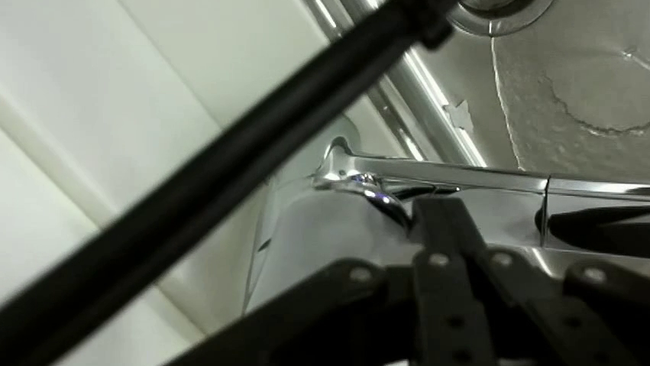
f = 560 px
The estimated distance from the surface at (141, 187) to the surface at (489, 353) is twenty-three centimetres.
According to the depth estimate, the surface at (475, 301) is ten centimetres from the camera.
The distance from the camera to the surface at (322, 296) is eleven centimetres.
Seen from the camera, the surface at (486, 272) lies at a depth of twelve centimetres.
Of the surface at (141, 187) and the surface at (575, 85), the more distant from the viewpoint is the surface at (575, 85).
